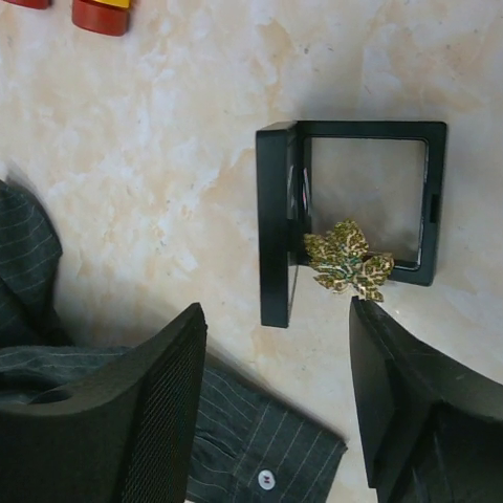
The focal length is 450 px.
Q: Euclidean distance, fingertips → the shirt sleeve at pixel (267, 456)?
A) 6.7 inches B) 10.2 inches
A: A)
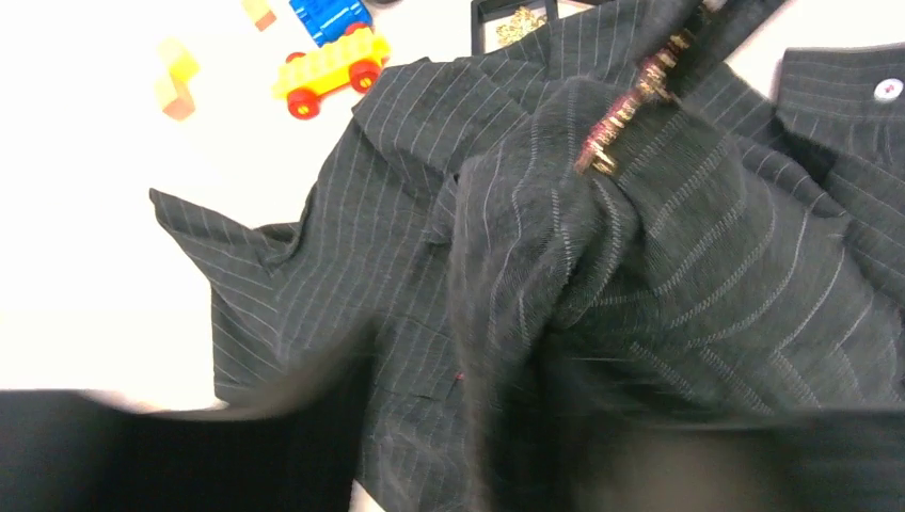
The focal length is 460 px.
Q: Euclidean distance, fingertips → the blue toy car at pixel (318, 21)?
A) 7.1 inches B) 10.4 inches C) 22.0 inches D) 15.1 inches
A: D)
